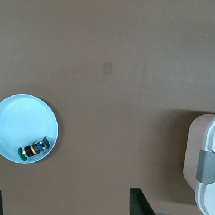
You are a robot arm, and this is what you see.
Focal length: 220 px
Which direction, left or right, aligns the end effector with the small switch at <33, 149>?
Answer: Left
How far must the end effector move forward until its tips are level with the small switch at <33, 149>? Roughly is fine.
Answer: Approximately 39 cm
